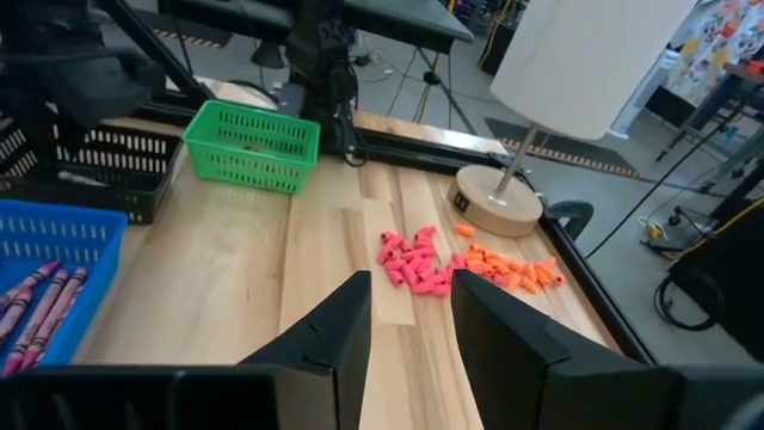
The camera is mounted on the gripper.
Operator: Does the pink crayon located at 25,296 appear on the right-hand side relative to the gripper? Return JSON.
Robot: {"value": false}
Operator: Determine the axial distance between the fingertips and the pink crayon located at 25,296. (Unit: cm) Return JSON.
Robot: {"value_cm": 15.8}
